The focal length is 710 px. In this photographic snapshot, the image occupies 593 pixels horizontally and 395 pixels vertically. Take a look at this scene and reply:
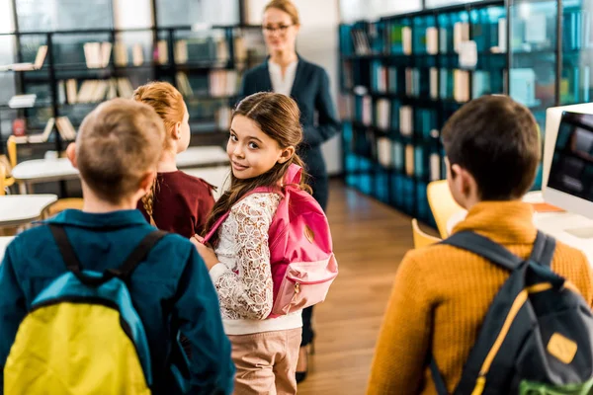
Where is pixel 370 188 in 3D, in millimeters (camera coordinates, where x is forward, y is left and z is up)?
(7863, -815, 104)

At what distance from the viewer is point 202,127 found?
7988 millimetres

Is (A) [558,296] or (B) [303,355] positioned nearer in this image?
(A) [558,296]

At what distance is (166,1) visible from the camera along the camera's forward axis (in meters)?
8.27

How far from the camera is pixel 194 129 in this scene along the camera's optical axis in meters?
7.92

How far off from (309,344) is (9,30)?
5.97m

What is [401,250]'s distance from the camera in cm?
555

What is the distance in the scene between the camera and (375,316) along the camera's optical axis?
4.16m

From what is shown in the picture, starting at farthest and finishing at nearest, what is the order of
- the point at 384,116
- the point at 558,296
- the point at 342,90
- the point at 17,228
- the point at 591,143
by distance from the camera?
the point at 342,90, the point at 384,116, the point at 17,228, the point at 591,143, the point at 558,296

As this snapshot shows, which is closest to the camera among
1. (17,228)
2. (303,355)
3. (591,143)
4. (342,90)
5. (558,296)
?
(558,296)

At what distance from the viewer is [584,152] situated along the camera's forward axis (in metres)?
2.64

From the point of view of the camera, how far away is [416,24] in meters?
6.50

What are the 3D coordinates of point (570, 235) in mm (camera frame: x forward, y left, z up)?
(2633, -1016, -141)

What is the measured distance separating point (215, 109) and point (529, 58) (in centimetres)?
393

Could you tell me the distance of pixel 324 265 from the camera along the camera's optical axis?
1.92 m

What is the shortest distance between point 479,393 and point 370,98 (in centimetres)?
673

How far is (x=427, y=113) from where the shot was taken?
639 centimetres

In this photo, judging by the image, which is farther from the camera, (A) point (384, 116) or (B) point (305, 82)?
(A) point (384, 116)

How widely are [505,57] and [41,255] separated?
4437 mm

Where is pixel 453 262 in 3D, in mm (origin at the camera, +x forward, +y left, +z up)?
(1218, -268, -111)

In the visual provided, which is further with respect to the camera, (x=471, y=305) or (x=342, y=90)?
(x=342, y=90)

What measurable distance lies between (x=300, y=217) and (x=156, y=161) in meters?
0.63

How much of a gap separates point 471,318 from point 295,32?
2.47 m
